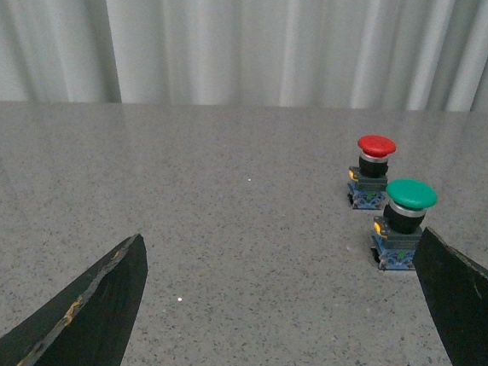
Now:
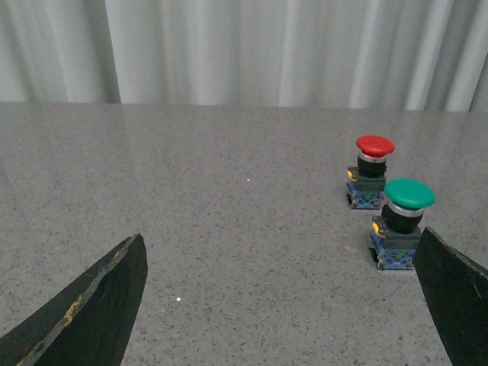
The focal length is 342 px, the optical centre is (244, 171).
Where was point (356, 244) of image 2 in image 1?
[357, 244]
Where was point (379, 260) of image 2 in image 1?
[380, 260]
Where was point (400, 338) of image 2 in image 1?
[402, 338]
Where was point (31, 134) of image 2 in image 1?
[32, 133]
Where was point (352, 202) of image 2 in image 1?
[354, 202]
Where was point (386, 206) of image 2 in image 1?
[387, 206]
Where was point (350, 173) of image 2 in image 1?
[351, 173]
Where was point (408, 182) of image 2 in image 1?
[410, 182]
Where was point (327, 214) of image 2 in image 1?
[328, 214]
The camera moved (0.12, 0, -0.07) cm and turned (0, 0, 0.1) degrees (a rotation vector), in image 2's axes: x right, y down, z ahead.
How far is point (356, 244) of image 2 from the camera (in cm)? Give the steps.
Match in image 1: (357, 244)
Lens distortion: small
Corrected for the turn = (357, 244) rotated by (0, 0, -0.1) degrees = (357, 244)
Parallax in x = 357 - 356 = 1 px, too small to triangulate
Depth ≈ 32.5 cm
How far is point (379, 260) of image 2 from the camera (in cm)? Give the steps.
Match in image 1: (380, 260)
Lens distortion: small
Corrected for the turn = (380, 260) rotated by (0, 0, -0.1) degrees = (380, 260)
Parallax in x = 380 - 379 = 1 px, too small to triangulate
Depth ≈ 29.4 cm
